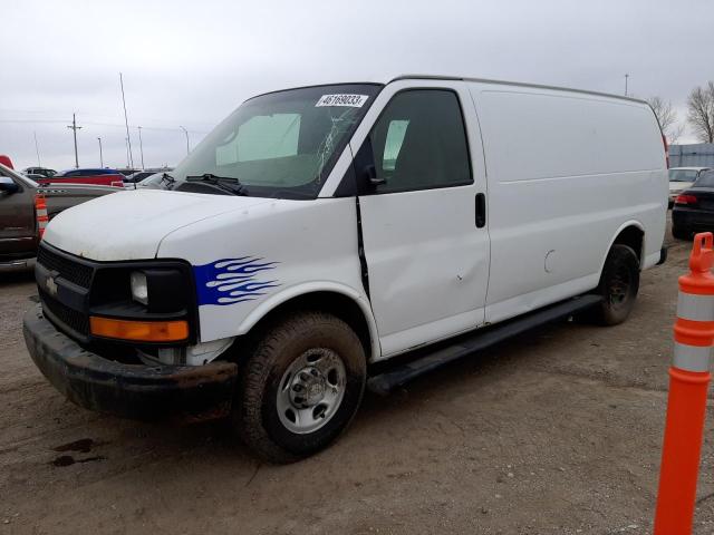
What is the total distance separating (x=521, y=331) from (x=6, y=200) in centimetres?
701

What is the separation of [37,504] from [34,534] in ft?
0.80

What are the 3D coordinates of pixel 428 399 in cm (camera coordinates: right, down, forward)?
(49, 90, 399)

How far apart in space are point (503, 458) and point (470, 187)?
64.7 inches

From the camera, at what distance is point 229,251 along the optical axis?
2719 mm

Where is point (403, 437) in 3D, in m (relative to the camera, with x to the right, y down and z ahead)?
(0.27, 1.00, 3.47)

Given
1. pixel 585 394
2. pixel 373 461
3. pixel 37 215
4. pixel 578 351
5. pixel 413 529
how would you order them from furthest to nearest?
pixel 37 215 > pixel 578 351 > pixel 585 394 > pixel 373 461 > pixel 413 529

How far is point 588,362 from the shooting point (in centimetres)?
467

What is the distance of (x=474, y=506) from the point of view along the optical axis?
2.78 m

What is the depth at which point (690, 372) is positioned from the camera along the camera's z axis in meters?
1.94

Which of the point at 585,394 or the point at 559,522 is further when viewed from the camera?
the point at 585,394

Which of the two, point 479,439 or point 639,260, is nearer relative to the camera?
point 479,439

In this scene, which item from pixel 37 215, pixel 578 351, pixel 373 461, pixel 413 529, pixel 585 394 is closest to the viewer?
pixel 413 529

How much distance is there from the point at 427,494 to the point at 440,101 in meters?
2.32

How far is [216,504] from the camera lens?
2.85 m

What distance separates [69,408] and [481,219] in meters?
2.97

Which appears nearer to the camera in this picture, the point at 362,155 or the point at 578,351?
the point at 362,155

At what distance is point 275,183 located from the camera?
325 centimetres

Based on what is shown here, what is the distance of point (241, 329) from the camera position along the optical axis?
276 centimetres

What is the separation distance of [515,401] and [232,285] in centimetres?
220

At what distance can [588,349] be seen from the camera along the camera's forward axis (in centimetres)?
500

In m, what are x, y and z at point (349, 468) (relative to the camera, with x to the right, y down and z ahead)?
(-0.04, 1.07, 3.13)

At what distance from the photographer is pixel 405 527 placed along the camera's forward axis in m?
2.64
